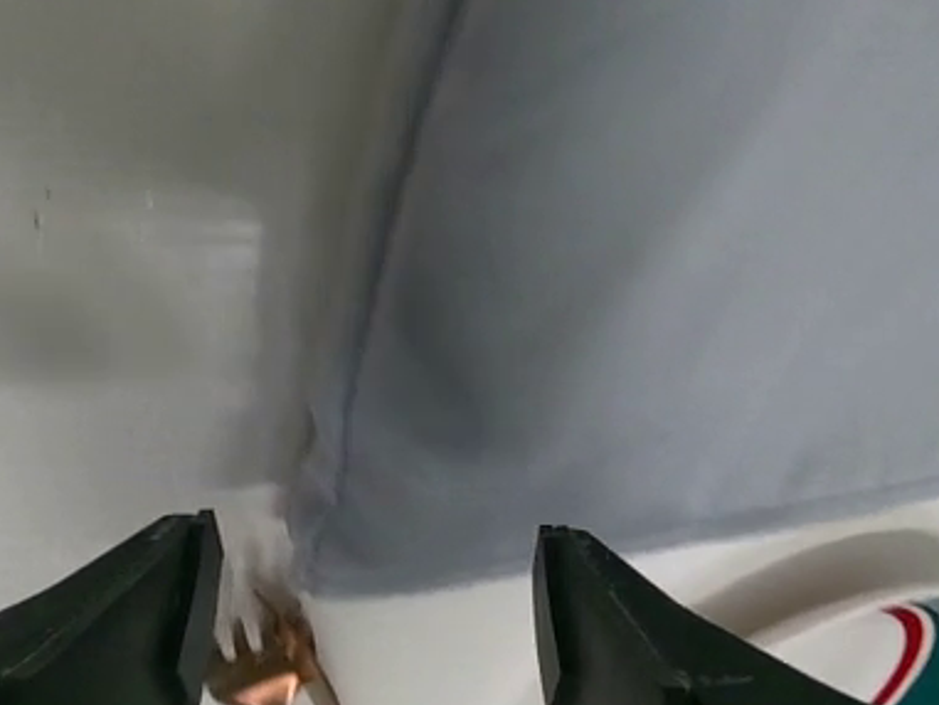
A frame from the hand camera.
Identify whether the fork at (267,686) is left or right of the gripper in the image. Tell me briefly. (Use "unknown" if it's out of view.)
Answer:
Left, no doubt.
